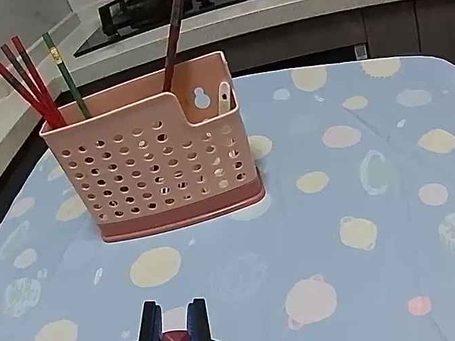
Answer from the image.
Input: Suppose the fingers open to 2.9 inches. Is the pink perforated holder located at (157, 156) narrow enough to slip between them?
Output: No.
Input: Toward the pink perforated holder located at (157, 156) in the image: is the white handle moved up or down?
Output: down
